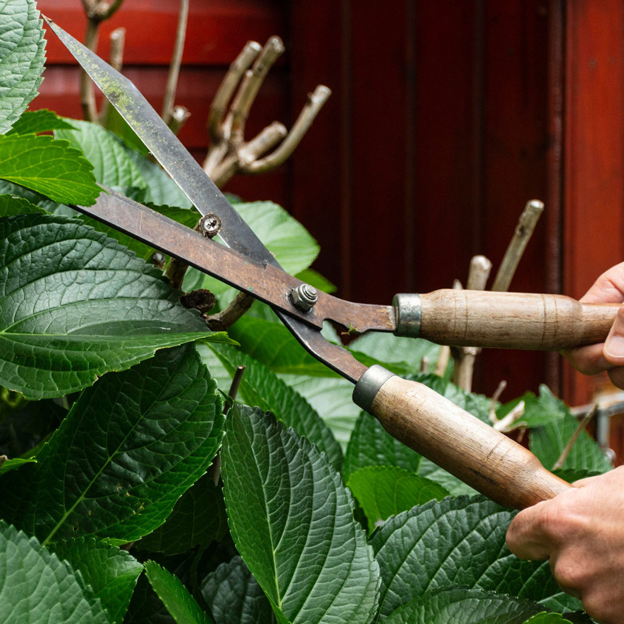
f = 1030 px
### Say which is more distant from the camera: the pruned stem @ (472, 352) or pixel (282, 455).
pruned stem @ (472, 352)

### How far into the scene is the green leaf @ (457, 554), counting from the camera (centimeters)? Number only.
55.6

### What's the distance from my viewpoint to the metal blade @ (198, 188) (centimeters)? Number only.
61.0

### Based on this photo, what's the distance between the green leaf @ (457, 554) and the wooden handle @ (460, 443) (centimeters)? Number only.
6.3

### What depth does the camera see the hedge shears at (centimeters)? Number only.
61.5

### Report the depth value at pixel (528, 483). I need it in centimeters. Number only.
53.7

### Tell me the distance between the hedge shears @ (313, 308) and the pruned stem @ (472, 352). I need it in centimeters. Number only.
24.4

